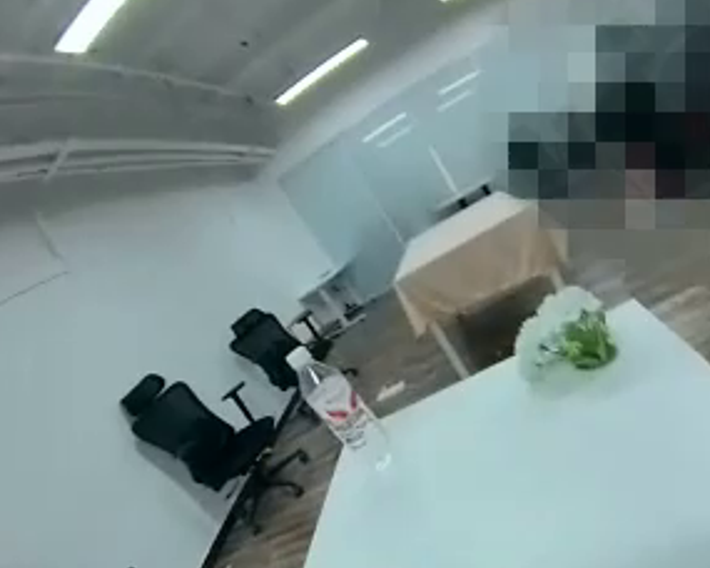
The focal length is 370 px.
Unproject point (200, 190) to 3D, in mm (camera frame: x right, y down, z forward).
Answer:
(-1779, -1113, 4463)

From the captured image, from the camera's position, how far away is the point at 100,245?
9.515 ft

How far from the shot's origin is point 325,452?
8.421 feet

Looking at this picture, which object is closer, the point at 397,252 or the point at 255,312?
the point at 255,312

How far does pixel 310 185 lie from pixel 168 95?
89.01 inches

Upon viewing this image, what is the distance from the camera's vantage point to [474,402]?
0.55m

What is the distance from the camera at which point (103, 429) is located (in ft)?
6.88

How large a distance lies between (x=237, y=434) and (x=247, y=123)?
4.71 meters

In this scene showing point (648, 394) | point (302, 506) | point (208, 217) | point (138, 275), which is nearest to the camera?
point (648, 394)

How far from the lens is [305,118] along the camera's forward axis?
5464 millimetres

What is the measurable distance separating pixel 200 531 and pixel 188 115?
439.2 centimetres

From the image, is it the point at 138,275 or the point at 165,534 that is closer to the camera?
the point at 165,534

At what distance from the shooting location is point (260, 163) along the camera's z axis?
580.8cm

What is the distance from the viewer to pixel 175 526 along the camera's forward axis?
2052 mm

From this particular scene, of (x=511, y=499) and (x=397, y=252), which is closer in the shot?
(x=511, y=499)

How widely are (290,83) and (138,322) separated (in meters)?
3.85

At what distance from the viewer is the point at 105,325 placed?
8.416 ft

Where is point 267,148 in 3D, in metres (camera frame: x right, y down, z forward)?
(-1.215, -1.883, 5.370)

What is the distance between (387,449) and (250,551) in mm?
2132

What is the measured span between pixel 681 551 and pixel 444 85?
5.42m

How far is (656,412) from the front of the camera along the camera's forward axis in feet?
0.98

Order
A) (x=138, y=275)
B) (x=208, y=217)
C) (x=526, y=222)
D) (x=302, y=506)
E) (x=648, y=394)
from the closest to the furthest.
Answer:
1. (x=648, y=394)
2. (x=526, y=222)
3. (x=302, y=506)
4. (x=138, y=275)
5. (x=208, y=217)

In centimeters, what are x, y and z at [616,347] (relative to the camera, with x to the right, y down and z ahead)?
(35.9, 7.2, 43.6)
